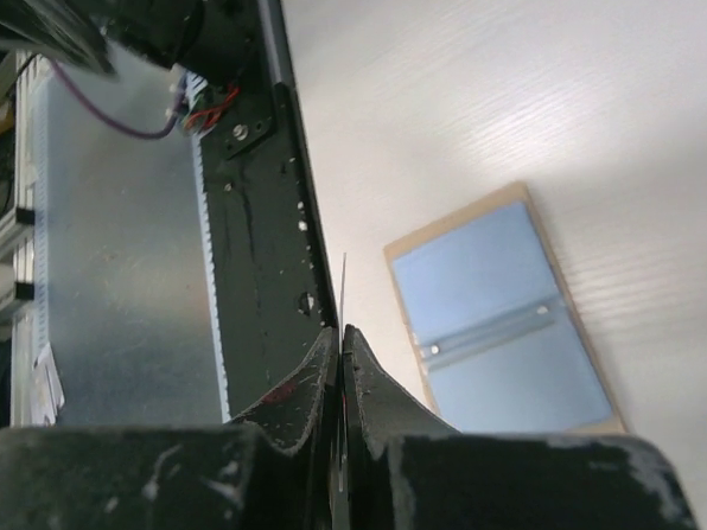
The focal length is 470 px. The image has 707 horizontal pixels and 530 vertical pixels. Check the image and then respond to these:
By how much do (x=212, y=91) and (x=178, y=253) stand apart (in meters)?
0.17

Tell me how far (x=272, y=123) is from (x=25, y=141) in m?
0.60

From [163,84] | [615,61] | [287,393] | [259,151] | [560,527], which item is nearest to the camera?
[560,527]

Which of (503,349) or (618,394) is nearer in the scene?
(618,394)

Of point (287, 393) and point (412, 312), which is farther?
point (412, 312)

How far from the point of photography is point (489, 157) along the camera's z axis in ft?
0.99

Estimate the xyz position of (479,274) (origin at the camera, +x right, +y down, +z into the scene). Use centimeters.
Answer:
(7.9, 0.6, 28.9)

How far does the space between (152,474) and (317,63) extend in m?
0.42

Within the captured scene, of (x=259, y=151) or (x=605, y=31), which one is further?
(x=259, y=151)

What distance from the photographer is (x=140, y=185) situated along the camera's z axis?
53.9 cm

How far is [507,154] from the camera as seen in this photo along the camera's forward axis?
29.4 centimetres

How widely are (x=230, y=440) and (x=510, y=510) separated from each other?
2.0 centimetres

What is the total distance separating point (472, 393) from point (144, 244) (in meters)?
0.40

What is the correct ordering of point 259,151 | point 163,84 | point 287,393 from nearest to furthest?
point 287,393 → point 259,151 → point 163,84

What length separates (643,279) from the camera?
241mm

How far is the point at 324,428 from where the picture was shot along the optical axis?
7.6 centimetres

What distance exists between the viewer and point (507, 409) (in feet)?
0.88

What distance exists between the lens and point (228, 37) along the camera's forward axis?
0.42 meters

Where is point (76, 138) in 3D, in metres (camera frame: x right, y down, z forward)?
(-0.394, -0.181, 0.660)

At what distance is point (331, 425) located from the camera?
3.16 inches

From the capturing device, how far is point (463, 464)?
3.2cm

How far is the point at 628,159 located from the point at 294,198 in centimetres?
24.6

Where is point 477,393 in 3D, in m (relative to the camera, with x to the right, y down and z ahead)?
(0.075, 0.078, 0.280)
